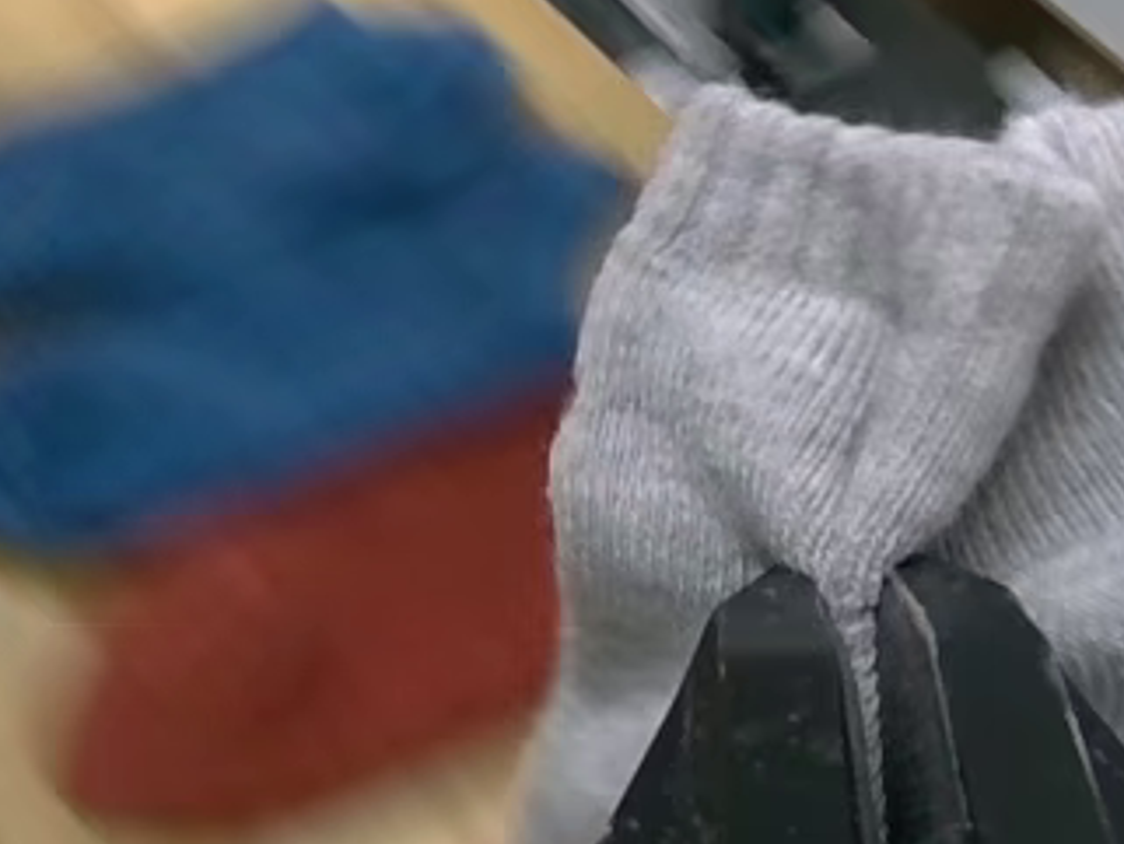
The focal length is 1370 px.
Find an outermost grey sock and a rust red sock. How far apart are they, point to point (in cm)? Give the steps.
Outermost grey sock: pixel (824, 302), depth: about 10.4 cm
Rust red sock: pixel (334, 632), depth: about 26.5 cm
Gap across the image: about 9.6 cm
Depth gap = 26.5 - 10.4 = 16.1 cm
Total distance = sqrt(gap across the image^2 + depth gap^2) = sqrt(9.6^2 + 16.1^2) = 18.7 cm
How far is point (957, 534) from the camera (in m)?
0.105
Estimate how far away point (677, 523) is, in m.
0.106
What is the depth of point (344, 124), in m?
0.348
